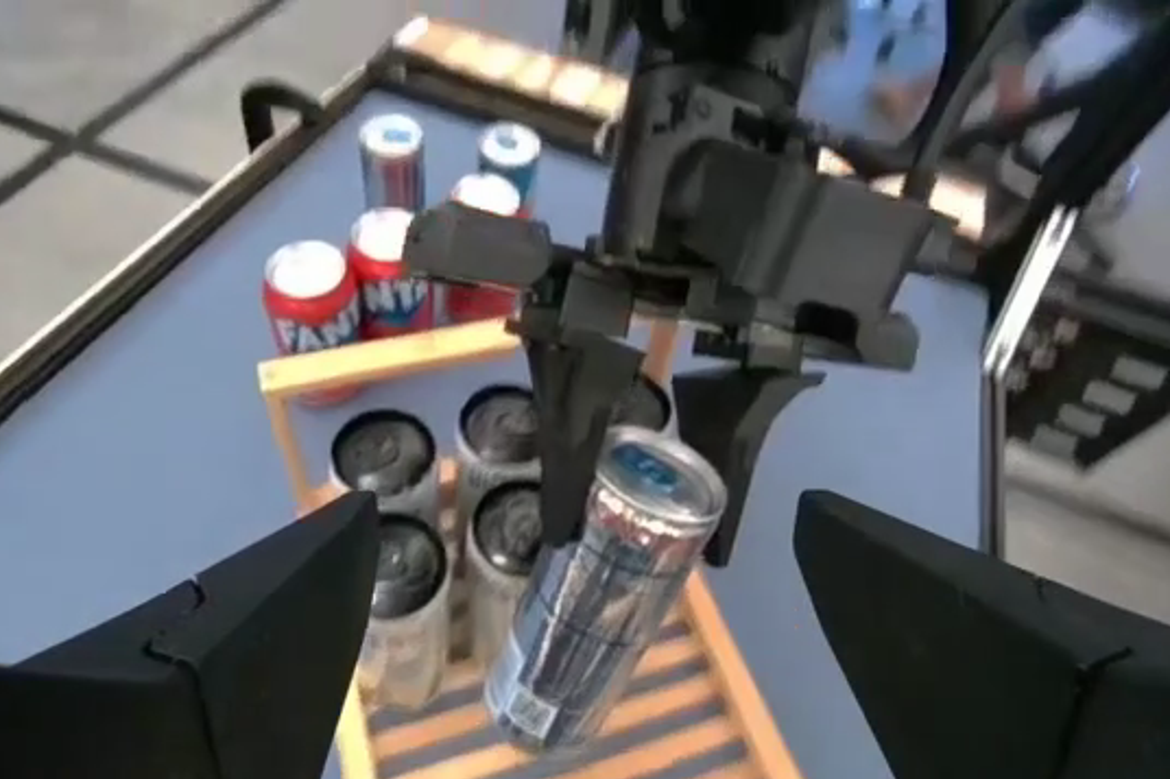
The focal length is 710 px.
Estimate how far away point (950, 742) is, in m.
0.073
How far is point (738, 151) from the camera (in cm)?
19.3
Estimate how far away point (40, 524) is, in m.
0.476
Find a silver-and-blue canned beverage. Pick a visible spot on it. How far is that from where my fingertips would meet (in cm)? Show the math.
Where the fingertips would meet: pixel (586, 524), depth: about 11.0 cm
Silver-and-blue canned beverage: pixel (586, 601), depth: about 22.7 cm
Forward = object depth - fingertip depth = 22.7 - 11.0 = 11.7 cm
Right of the fingertips: about 1.1 cm
Down from the fingertips: about 4.5 cm
Total distance = sqrt(forward^2 + right^2 + down^2) = sqrt(11.7^2 + 1.1^2 + 4.5^2) = 12.6 cm
